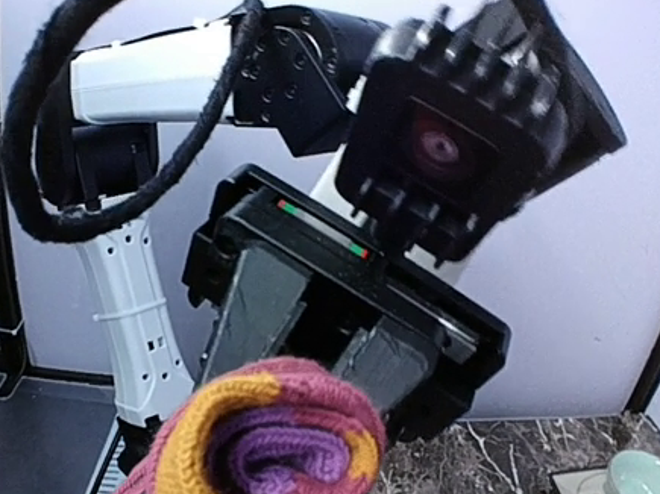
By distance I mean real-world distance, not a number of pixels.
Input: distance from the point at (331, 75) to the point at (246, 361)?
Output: approximately 0.128 m
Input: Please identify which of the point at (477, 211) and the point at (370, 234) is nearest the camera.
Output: the point at (477, 211)
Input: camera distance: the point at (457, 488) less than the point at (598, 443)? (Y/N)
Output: Y
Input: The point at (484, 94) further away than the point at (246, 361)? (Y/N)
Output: N
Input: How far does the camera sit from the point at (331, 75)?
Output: approximately 0.202 m
